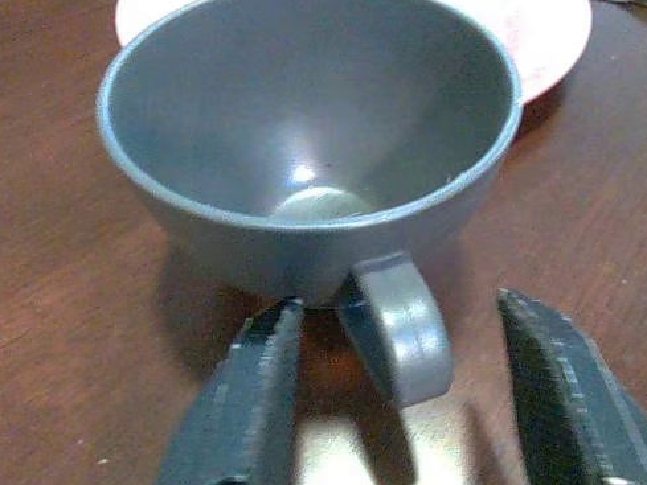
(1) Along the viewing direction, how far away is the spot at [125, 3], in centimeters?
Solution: Roughly 25.5 cm from the viewpoint.
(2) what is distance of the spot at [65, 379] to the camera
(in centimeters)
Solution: I'd estimate 15.7 cm.
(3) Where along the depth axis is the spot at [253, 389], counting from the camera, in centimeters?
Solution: Estimated at 7.7 cm.
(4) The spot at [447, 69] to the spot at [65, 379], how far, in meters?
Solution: Best guess: 0.139 m.
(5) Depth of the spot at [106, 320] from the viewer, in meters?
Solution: Approximately 0.169 m.
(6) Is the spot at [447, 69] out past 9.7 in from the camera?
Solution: no
